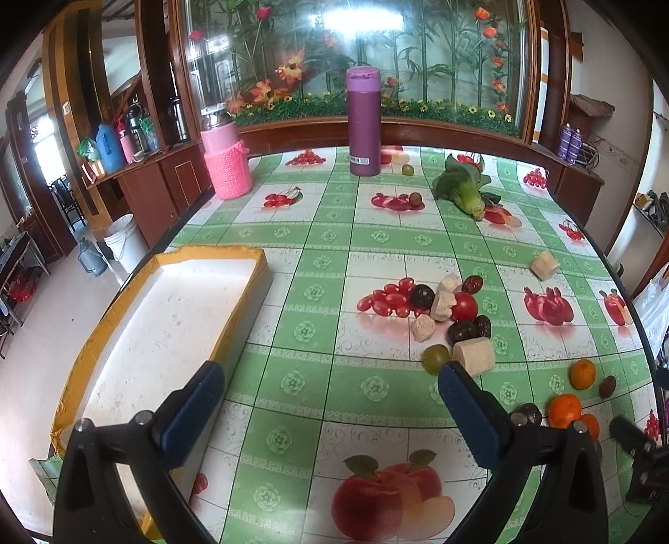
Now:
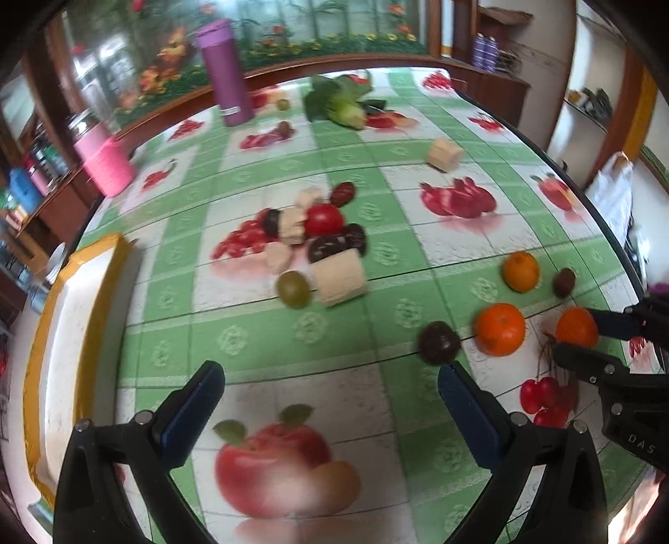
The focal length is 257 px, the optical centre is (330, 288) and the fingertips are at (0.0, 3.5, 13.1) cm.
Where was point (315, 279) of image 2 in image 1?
[460, 357]
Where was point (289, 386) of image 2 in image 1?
[420, 434]
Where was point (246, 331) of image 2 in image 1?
[388, 383]
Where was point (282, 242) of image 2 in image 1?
[431, 317]
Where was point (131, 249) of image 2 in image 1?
[266, 269]
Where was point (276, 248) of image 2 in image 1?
[427, 322]
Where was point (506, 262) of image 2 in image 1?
[573, 365]
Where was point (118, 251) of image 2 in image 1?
[258, 269]
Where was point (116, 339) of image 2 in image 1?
[238, 353]
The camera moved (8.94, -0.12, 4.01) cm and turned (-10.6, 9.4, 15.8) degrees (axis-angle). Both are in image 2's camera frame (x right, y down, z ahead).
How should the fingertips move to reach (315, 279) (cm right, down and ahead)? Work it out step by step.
In image 1: (460, 357)
Lens distortion: too large to triangulate
Estimated depth ≈ 15.8 cm
Right of the camera = (x − centre x) × depth ÷ focal length = (315 − 330) × 15.8 ÷ 257 = -0.9 cm
Down from the camera = (y − centre y) × depth ÷ focal length = (279 − 288) × 15.8 ÷ 257 = -0.6 cm
Offset = (right, down, depth) − fingertips = (-0.9, -0.6, 15.8) − (0.0, 3.5, 13.1) = (-0.9, -4.1, 2.7) cm
Between the fingers? no
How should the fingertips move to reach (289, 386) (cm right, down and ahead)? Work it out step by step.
In image 1: (420, 434)
Lens distortion: too large to triangulate
Estimated depth ≈ 15.3 cm
Right of the camera ≈ -2.6 cm
Down from the camera ≈ 6.2 cm
Offset = (right, down, depth) − fingertips = (-2.6, 6.2, 15.3) − (0.0, 3.5, 13.1) = (-2.6, 2.7, 2.2) cm
Between the fingers? no
